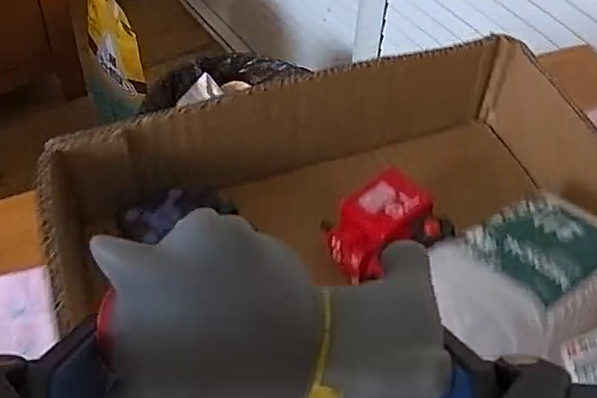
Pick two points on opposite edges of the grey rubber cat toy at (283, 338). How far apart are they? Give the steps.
Physical span ≈ 6.5 cm
Opposite edges: (101, 317), (447, 357)
Span in pixels = √((447 - 101)² + (357 - 317)²) = 348 px
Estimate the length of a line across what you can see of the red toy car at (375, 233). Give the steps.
Physical span ≈ 5.3 cm
Opposite edges: (336, 262), (429, 195)
Span in pixels = √((429 - 336)² + (262 - 195)²) = 115 px
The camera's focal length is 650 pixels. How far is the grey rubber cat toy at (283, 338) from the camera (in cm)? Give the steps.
Depth = focal length · physical span / span in pixels = 650 · 6.5 / 348 = 12.1 cm
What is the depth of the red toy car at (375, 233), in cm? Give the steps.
Depth = focal length · physical span / span in pixels = 650 · 5.3 / 115 = 30.0 cm
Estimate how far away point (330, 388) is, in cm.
11.9
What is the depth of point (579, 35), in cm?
54.9
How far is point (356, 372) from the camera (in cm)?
11.8
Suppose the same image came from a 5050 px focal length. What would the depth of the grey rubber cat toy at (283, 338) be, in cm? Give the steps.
Depth = focal length · physical span / span in pixels = 5050 · 6.5 / 348 = 94.3 cm
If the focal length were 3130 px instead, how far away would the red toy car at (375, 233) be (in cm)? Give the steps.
Depth = focal length · physical span / span in pixels = 3130 · 5.3 / 115 = 144.3 cm
